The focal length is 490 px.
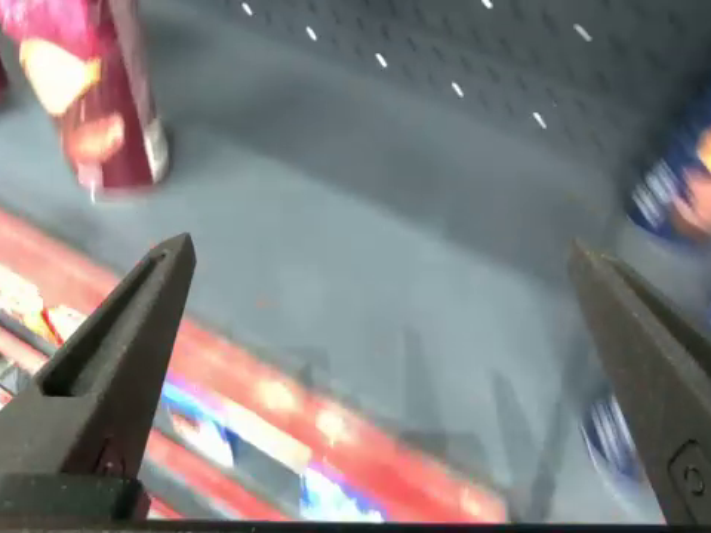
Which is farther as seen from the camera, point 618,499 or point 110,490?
point 618,499

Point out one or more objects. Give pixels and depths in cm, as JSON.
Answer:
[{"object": "red shelf lip", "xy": [248, 400], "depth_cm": 26.8}]

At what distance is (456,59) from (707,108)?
205mm

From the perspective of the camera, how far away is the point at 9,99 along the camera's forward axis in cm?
40.0

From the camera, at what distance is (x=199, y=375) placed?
0.901ft

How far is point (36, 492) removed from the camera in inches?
2.31

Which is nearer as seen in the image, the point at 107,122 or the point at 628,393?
the point at 628,393

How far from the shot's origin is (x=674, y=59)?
34.4 cm

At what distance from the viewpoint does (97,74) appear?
0.267 metres

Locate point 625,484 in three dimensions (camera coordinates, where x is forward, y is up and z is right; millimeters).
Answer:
(239, -108, 134)

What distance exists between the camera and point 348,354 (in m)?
0.282

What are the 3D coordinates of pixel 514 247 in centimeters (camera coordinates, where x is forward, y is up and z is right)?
(34.2, 1.3, 11.2)

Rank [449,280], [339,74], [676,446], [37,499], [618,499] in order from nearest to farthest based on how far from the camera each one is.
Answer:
[37,499]
[676,446]
[618,499]
[449,280]
[339,74]

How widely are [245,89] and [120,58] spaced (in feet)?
0.597

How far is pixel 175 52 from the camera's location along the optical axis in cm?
46.6

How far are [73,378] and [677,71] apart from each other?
1.371 ft

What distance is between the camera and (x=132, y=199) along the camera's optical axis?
1.133ft

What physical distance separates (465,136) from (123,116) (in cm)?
26.5
